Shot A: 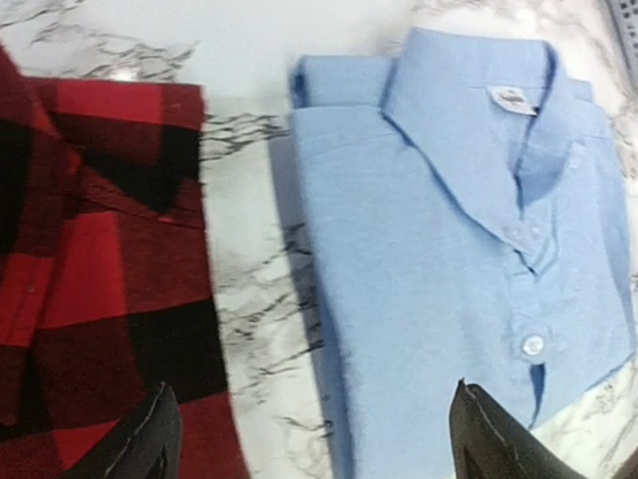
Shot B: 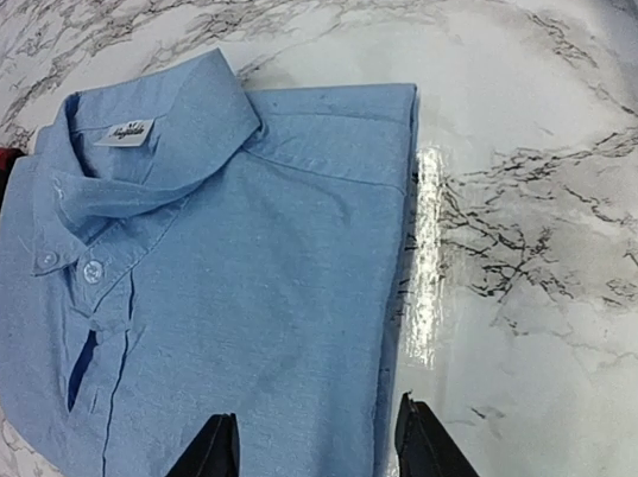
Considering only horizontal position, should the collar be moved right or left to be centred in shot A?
Left.
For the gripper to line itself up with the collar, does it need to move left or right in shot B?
Left.
